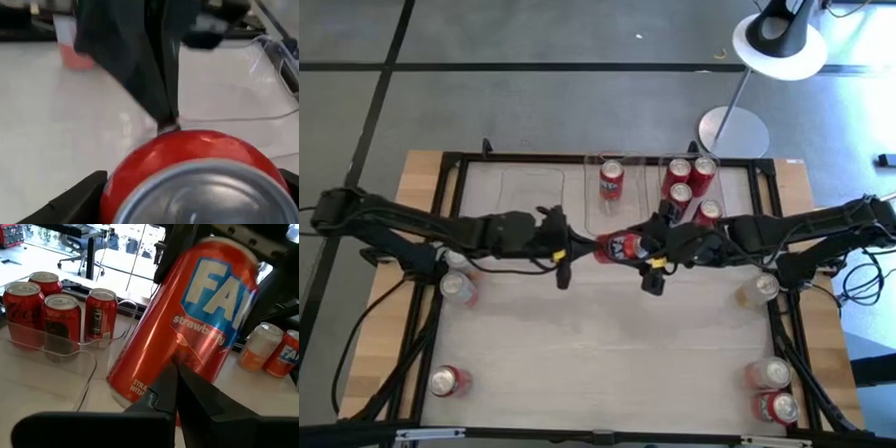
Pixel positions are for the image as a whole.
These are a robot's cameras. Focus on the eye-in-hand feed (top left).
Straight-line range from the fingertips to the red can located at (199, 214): 3.6 cm.
